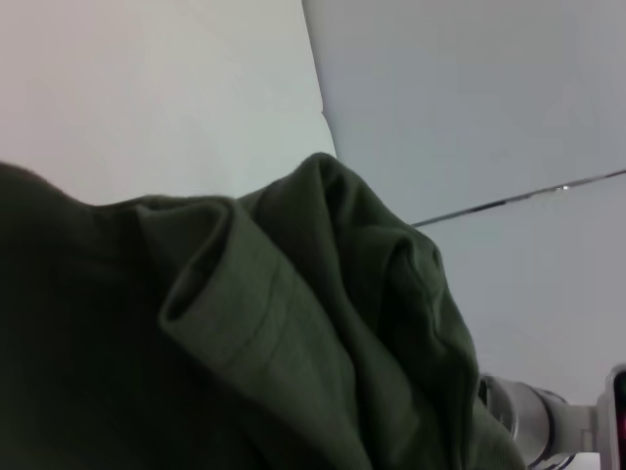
Tell me the distance from the viewpoint to point (520, 244). Answer in millimetres.

720 mm

How far does point (454, 244) lie from the point of view of this shot in millimetres?

748 mm

Next: point (333, 114) or point (612, 199), which is closer to the camera?

point (612, 199)

